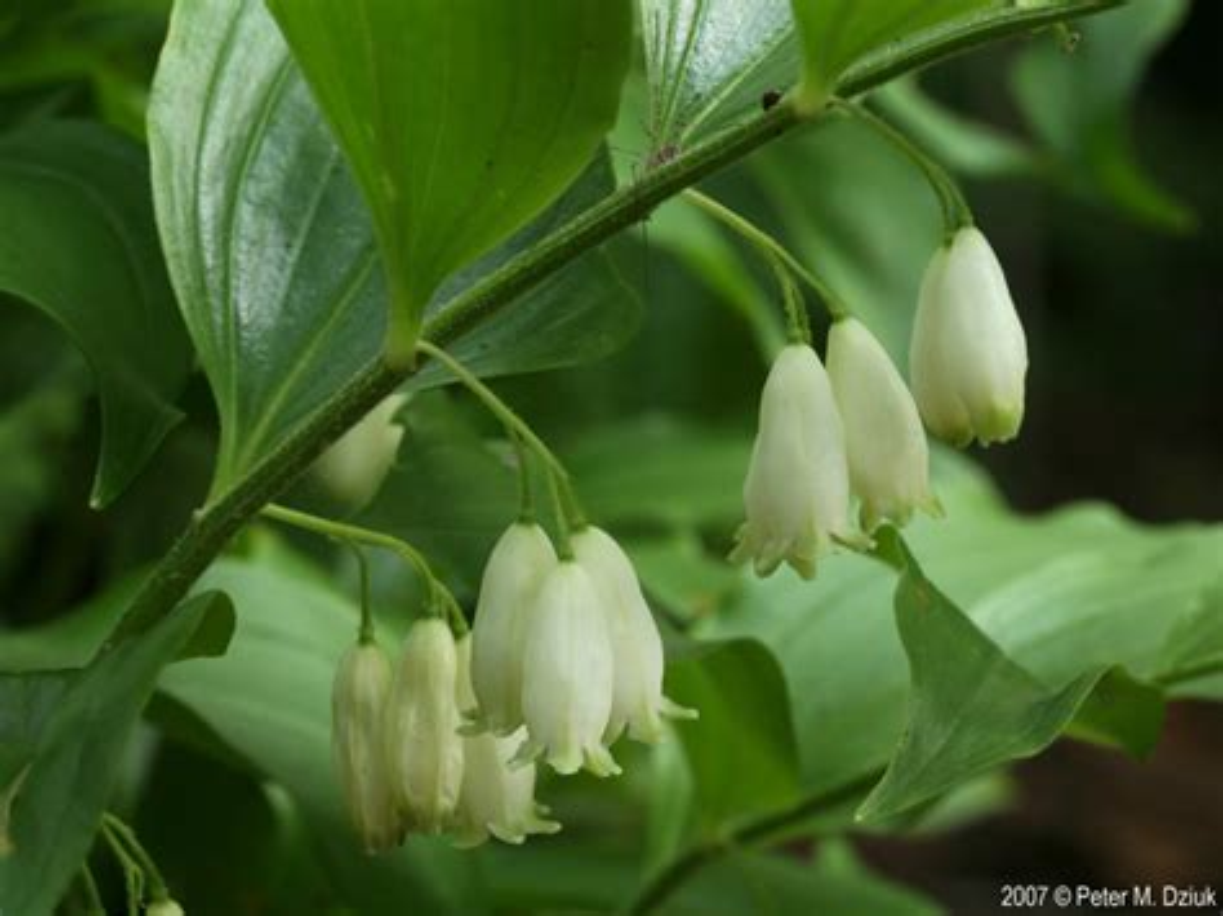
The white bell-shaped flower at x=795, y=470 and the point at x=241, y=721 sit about 0.074 meters from each other.
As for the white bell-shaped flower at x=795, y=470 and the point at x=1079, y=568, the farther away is the point at x=1079, y=568.
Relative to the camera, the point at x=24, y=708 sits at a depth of 0.259 meters.
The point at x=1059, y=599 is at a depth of 0.332 meters.
